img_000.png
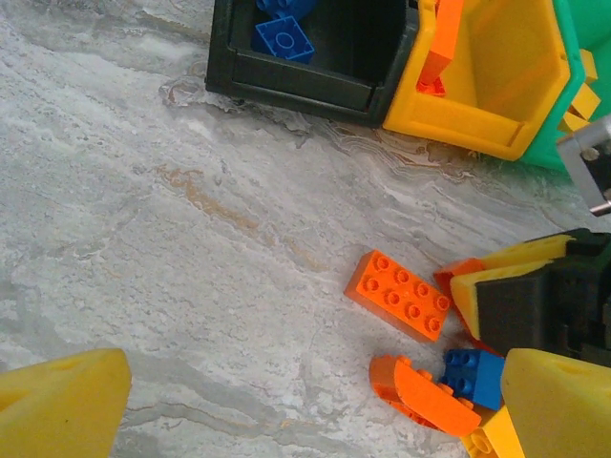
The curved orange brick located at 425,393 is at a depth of 210 mm.
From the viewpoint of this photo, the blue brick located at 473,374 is 228 mm away.
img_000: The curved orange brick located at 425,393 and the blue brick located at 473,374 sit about 39 mm from each other.
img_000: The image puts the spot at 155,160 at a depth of 233 mm.
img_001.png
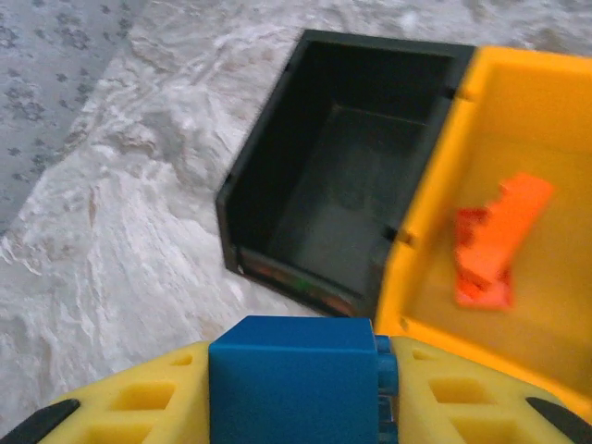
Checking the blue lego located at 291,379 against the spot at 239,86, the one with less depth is the blue lego located at 291,379.
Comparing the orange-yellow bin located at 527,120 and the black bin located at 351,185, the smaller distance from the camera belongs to the orange-yellow bin.
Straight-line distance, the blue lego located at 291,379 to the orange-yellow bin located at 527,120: 232 mm.
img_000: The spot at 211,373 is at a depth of 209 mm.
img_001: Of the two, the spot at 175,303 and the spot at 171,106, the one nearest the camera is the spot at 175,303.
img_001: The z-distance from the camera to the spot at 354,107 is 310 mm.
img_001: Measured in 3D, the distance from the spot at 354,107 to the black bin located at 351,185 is 72 mm.
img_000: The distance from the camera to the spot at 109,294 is 204 mm.
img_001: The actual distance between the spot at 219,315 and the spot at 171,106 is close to 242 mm.
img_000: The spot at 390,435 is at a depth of 230 mm.
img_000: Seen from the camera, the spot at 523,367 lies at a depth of 85 mm.
